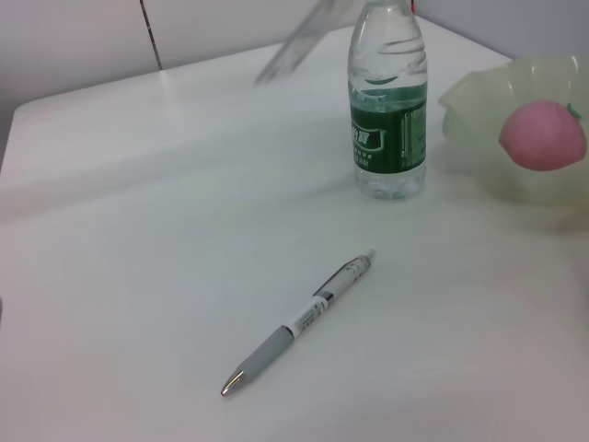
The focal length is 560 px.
Measured across, the green label comes to 5.7 centimeters.
